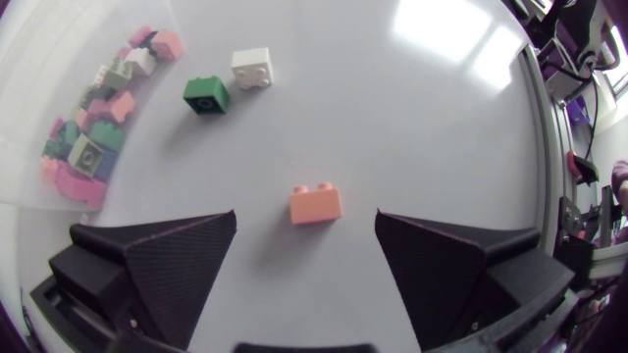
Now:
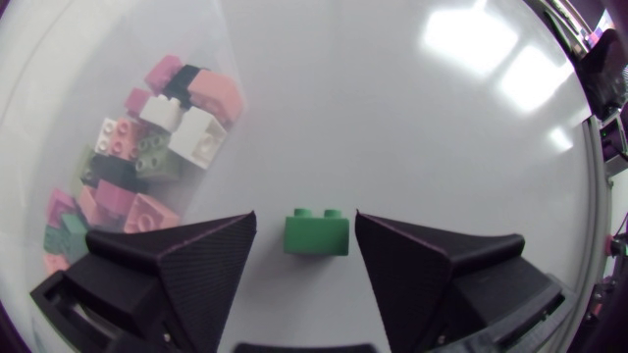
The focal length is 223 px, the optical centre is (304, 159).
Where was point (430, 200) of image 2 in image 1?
[294, 80]
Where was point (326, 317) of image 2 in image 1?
[214, 161]
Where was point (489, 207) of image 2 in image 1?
[357, 87]
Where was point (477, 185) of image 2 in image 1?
[343, 72]
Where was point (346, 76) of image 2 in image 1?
[249, 23]
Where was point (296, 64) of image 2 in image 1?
[220, 22]
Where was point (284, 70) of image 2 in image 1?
[211, 26]
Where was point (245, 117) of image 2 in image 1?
[185, 53]
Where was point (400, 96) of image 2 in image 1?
[283, 28]
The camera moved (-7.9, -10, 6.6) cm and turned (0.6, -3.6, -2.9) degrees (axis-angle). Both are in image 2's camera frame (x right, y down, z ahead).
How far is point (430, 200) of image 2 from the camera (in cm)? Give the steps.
Same point in image 1: (294, 80)
Lens distortion: too large to triangulate
Depth ≈ 13.4 cm
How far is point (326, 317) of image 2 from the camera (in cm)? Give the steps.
Same point in image 1: (214, 161)
Lens distortion: too large to triangulate
Depth ≈ 11.5 cm
